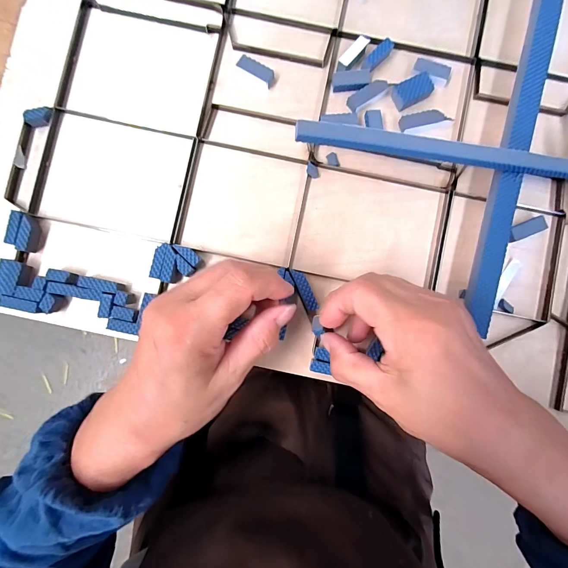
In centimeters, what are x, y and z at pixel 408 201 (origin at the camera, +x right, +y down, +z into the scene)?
(10.0, -6.6, 25.5)

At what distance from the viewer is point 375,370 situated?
0.18 metres

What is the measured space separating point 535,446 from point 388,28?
319 mm

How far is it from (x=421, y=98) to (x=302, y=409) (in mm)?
333

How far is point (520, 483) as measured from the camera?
0.16m

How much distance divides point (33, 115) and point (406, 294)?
0.31 meters

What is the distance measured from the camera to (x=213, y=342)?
16.8 centimetres

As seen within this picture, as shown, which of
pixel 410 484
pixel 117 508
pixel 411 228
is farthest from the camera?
pixel 410 484

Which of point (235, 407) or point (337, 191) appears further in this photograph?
point (235, 407)

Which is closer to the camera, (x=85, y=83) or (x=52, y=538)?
(x=52, y=538)

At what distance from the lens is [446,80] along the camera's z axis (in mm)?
259

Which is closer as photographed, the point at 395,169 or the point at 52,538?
the point at 52,538

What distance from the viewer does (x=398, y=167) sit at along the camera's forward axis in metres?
0.26

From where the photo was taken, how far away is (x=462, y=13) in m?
0.27

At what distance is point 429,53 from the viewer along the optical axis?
0.27m

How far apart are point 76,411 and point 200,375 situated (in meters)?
0.12

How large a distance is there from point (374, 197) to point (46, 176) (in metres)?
0.27

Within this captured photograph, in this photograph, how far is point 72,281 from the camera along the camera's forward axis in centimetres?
24.2

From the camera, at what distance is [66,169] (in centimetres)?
26.7

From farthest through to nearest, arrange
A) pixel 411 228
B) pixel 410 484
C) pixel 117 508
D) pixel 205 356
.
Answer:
pixel 410 484, pixel 411 228, pixel 117 508, pixel 205 356

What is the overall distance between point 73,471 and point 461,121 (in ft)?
1.23

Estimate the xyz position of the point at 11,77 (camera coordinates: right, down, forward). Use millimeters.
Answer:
(-224, -169, 262)

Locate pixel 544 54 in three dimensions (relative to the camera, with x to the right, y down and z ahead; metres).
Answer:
(0.200, -0.176, 0.244)
